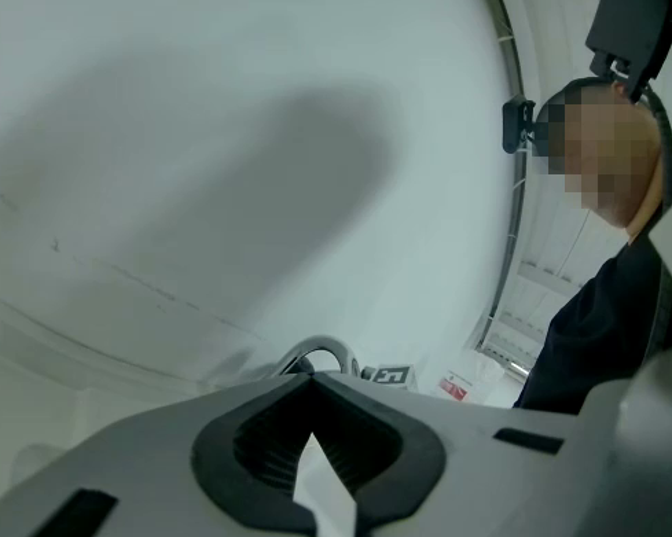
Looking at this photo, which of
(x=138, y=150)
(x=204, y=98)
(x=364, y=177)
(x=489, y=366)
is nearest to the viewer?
(x=138, y=150)

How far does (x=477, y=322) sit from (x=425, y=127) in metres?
3.05

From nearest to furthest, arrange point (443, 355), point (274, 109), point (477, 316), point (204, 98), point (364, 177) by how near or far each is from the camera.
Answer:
point (204, 98)
point (274, 109)
point (364, 177)
point (443, 355)
point (477, 316)

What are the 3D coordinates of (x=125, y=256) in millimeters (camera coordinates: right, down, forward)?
(-245, -17, 174)

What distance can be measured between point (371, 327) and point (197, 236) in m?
0.50

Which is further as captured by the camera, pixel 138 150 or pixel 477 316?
pixel 477 316

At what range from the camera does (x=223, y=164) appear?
222 millimetres

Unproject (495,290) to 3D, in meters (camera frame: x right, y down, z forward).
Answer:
(2.597, 0.338, 3.013)

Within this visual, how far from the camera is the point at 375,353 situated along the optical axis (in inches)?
26.74

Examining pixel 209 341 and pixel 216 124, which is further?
pixel 209 341

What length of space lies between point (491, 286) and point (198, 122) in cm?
306.1

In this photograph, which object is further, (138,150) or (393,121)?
(393,121)

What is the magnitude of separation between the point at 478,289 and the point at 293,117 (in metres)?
1.98

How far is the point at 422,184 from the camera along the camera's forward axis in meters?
0.52

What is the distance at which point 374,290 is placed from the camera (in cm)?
52.9

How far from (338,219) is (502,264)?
317.2 centimetres

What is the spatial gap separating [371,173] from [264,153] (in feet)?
0.72

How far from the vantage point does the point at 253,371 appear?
35.4cm

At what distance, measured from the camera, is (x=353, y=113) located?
1.043 ft

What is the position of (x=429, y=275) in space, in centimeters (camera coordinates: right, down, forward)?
(34.4, 2.4, 74.5)

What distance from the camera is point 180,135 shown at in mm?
177

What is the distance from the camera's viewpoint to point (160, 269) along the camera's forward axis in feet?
0.68

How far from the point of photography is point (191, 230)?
222 mm
